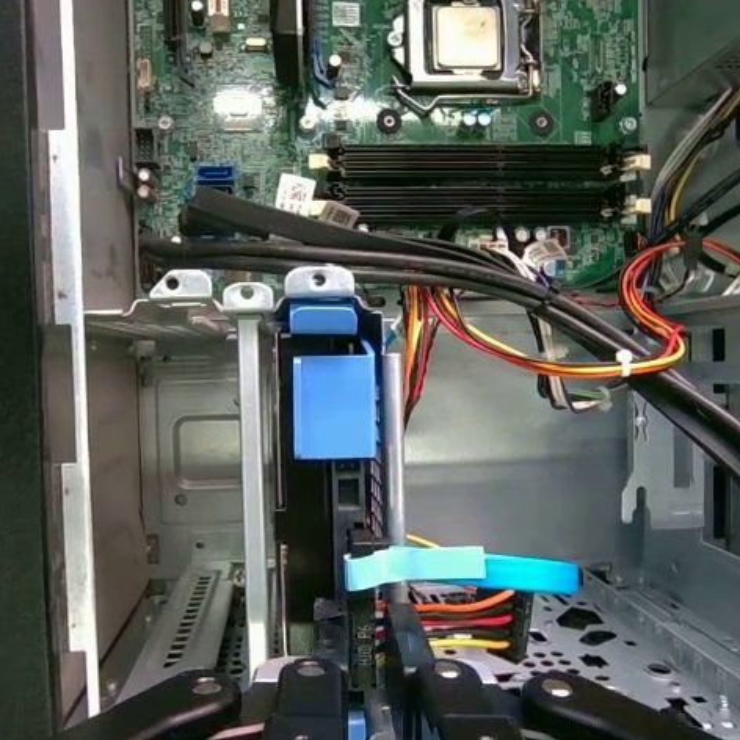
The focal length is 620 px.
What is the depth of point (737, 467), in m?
0.205
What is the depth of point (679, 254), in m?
0.289
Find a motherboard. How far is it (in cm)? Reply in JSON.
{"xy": [394, 116], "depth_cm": 29.4}
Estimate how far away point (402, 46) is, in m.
0.293
